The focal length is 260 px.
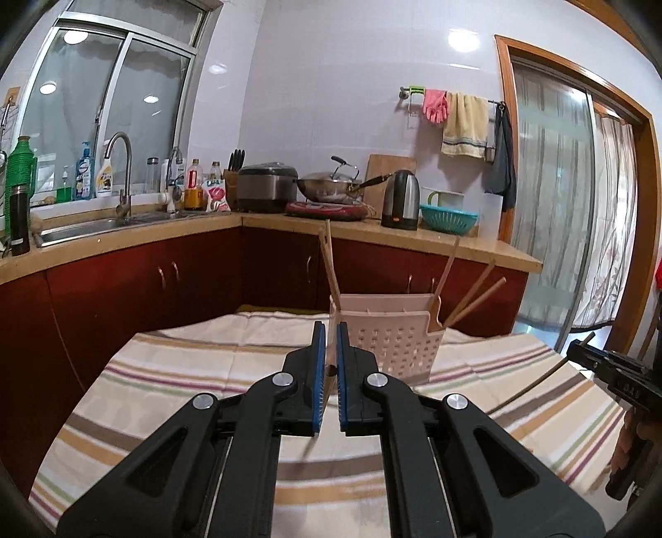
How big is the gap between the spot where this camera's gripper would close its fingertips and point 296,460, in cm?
22.3

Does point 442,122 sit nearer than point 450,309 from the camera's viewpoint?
No

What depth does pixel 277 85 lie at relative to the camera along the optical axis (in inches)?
53.94

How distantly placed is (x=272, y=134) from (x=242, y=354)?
57.69 inches

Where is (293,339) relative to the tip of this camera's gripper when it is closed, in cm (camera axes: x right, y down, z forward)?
(-8.0, 11.6, 38.3)

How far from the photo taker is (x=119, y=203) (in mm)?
816

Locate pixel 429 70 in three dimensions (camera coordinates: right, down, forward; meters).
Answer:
(0.546, -1.097, 1.032)

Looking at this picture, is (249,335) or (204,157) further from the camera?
(204,157)

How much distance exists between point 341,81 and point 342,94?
0.096 meters

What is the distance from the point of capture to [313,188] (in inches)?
41.18

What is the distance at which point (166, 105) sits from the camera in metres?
1.082

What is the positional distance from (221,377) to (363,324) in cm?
24.5

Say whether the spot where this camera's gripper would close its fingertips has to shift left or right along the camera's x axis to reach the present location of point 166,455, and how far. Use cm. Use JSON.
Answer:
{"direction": "left", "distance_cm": 4.4}

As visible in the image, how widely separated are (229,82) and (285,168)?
93.2 centimetres

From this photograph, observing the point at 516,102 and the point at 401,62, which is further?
the point at 401,62

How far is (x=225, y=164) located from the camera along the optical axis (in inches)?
49.99

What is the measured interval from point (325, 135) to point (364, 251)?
894mm

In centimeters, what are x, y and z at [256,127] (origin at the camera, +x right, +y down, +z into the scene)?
(-50.7, -95.1, 149.2)

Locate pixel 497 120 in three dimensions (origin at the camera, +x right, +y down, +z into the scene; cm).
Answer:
(85.6, -75.7, 94.5)

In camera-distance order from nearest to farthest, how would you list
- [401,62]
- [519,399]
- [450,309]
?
[519,399], [450,309], [401,62]

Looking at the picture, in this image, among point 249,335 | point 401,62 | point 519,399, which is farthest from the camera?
point 401,62

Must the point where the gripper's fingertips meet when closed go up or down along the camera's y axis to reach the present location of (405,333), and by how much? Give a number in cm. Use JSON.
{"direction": "down", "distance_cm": 5.8}

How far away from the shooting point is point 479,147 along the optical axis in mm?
1003

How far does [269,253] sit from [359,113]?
0.946 metres

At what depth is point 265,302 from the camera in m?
1.038

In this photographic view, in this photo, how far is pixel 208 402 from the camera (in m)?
0.061

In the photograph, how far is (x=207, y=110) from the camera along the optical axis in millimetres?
1229
